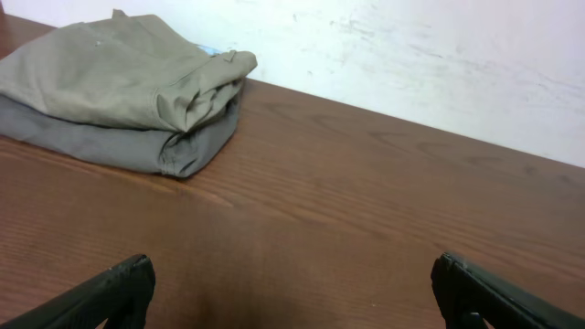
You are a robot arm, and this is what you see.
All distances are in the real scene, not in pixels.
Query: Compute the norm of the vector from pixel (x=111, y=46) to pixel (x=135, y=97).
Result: 16 cm
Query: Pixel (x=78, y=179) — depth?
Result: 29 cm
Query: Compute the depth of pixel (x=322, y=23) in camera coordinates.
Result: 53 cm
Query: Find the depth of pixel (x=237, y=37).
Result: 55 cm
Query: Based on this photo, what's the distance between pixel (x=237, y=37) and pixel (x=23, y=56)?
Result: 32 cm
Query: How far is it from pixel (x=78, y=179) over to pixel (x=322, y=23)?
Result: 44 cm
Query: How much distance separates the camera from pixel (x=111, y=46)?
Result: 39 cm
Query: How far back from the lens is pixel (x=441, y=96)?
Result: 59 cm
